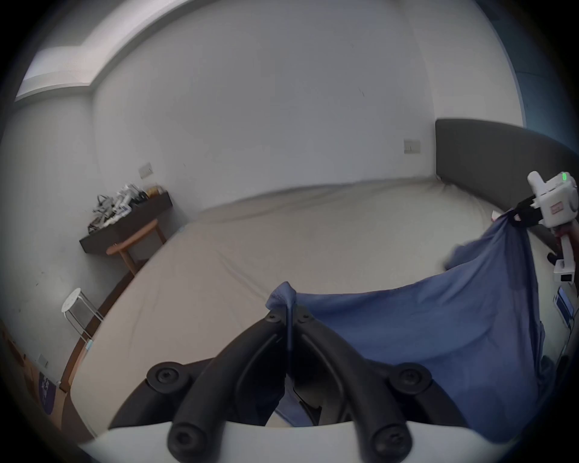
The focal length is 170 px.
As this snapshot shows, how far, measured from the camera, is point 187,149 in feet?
3.417

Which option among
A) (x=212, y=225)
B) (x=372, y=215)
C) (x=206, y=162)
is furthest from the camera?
(x=206, y=162)

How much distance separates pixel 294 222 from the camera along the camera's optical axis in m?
0.754

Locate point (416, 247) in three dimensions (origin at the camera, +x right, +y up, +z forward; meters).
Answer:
(0.407, -0.049, 0.452)

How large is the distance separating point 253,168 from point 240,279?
2.877ft

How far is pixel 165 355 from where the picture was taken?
26.9 cm

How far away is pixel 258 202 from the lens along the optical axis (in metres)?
1.078

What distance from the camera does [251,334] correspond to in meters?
0.071

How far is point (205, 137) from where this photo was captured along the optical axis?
101.0 cm

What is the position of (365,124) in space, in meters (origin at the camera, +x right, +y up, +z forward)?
(0.521, 0.745, 0.961)

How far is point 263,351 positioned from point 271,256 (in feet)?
1.671

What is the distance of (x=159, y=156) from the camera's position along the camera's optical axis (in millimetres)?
1042

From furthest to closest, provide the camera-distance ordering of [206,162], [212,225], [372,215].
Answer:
[206,162]
[212,225]
[372,215]

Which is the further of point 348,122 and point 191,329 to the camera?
point 348,122

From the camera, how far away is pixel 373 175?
1132mm

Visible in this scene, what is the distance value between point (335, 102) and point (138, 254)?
2.303 metres

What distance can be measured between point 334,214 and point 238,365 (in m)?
0.757

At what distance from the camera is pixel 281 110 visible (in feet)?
3.070

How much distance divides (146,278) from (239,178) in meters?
0.883

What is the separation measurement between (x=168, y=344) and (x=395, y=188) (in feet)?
4.251

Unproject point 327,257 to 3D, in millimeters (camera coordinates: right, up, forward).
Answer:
(114, -78, 512)

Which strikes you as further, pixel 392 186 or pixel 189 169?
pixel 189 169

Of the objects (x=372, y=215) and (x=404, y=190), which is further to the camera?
(x=404, y=190)
